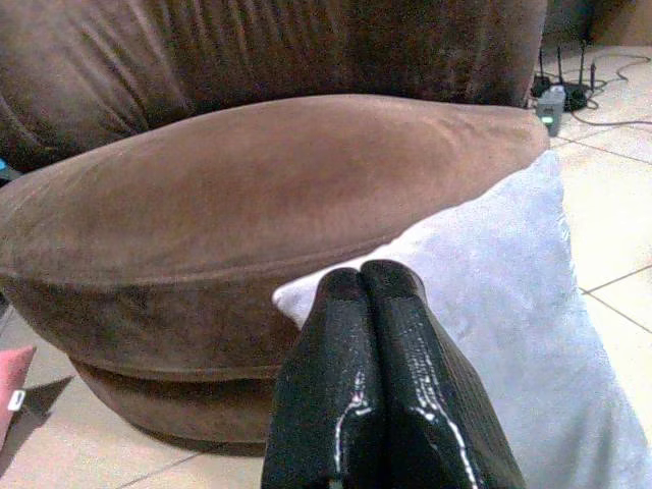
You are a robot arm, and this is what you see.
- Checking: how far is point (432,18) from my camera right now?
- 56.5cm
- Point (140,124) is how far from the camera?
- 73.2cm
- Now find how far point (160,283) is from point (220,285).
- 5.5cm
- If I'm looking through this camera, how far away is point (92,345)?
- 44.5cm
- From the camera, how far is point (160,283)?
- 37.2cm
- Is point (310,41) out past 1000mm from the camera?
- no
